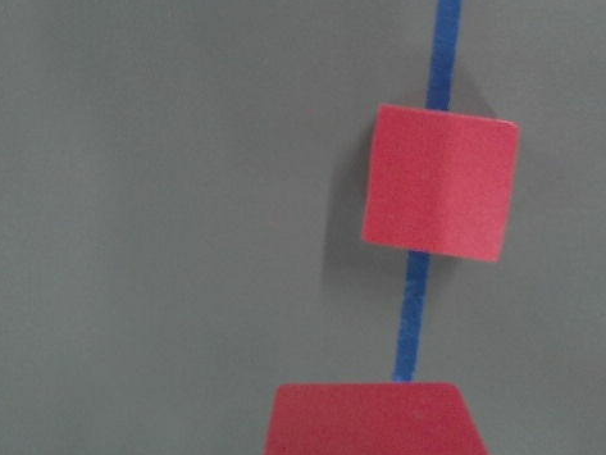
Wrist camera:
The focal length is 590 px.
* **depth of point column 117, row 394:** 302 millimetres
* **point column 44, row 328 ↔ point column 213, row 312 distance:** 89 millimetres
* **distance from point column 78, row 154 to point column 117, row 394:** 120 millimetres
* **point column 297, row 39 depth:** 250 millimetres
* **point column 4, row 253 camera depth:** 296 millimetres
